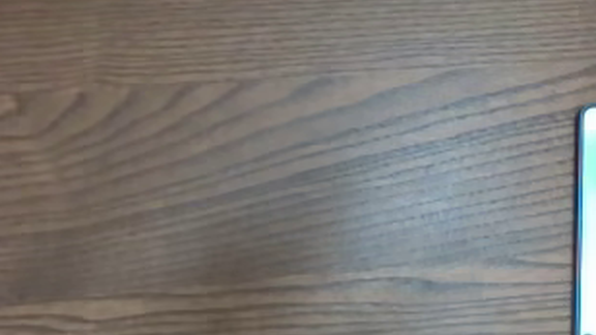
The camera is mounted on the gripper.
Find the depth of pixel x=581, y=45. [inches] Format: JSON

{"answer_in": 15.1}

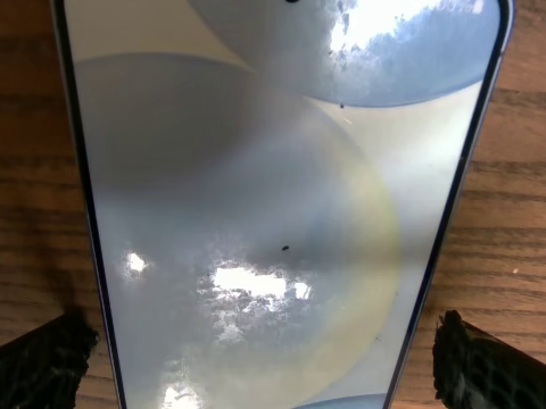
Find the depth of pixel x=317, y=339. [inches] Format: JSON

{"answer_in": 3.7}

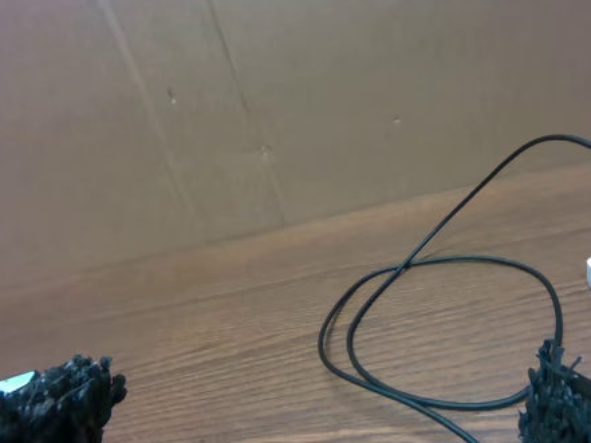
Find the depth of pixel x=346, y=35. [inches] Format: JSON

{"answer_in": 21.5}

